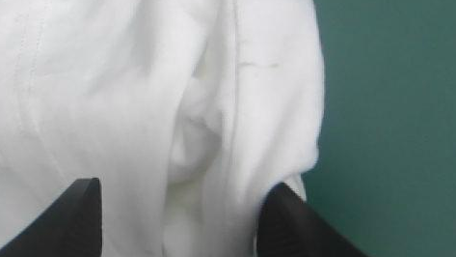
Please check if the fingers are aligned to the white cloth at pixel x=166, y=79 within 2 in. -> yes
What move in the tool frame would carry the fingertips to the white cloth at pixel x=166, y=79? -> left by 0.1 in, up by 1.2 in and forward by 0.7 in
